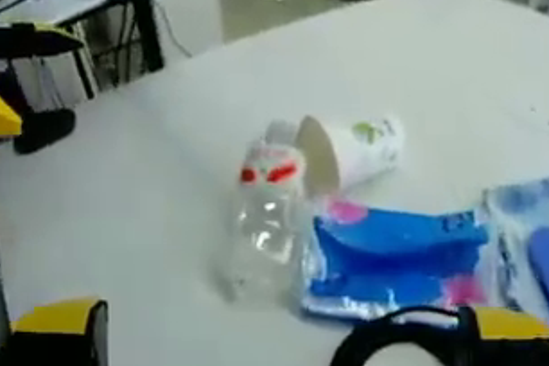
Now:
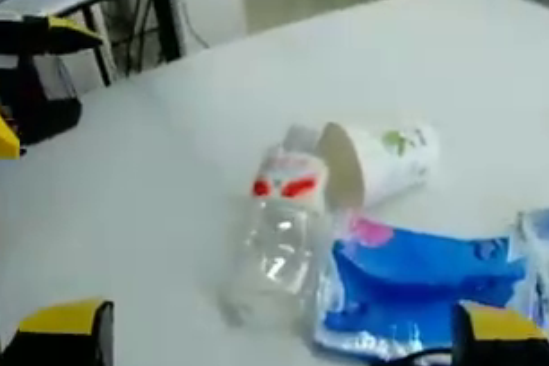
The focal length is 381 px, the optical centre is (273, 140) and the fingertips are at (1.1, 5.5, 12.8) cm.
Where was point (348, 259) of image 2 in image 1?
[329, 233]
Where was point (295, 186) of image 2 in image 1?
[278, 172]
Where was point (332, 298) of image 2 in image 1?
[316, 268]
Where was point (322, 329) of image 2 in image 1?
[308, 295]
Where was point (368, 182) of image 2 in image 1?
[342, 168]
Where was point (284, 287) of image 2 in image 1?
[275, 259]
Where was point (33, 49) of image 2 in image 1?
[21, 53]
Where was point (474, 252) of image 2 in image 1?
[442, 225]
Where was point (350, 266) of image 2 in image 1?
[331, 240]
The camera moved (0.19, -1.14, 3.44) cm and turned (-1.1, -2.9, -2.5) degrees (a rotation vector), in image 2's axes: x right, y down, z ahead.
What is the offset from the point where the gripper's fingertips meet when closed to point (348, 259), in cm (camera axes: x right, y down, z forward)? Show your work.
Same point in image 1: (329, 233)
Lens distortion: too large to triangulate
Depth by eye ≈ 21.9 cm
Right of the camera ≈ 4.6 cm
Down from the camera ≈ 7.2 cm
From the fingertips = (right, down, depth) - fingertips = (4.6, 7.2, 21.9) - (1.1, 5.5, 12.8) = (3.5, 1.7, 9.1) cm
Between the fingers? no
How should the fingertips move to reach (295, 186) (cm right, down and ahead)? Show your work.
Same point in image 1: (278, 172)
Lens distortion: small
With the camera's turn undone = (278, 172) rotated by (1.1, 2.9, 2.5) degrees = (296, 165)
Disparity in y = 165 - 186 = -21 px
Pixels from centre = 165 - 140 = 25 px
Depth = (focal length * move down - pixels from centre * move ahead) / disparity = (381 * (-1.14) - 25 * 3.44) / (-21) = (-434.34 - 86) / (-21) = -520.34 / (-21) = 24.8 cm
Right of the camera = (x - centre x) * depth / focal length = (295 - 273) * 24.8 / 381 = 1.4 cm
Down from the camera = (y - centre y) * depth / focal length = (186 - 140) * 24.8 / 381 = 3.0 cm
From the fingertips = (right, down, depth) - fingertips = (1.4, 3.0, 24.8) - (1.1, 5.5, 12.8) = (0.3, -2.5, 12.0) cm
Between the fingers? no
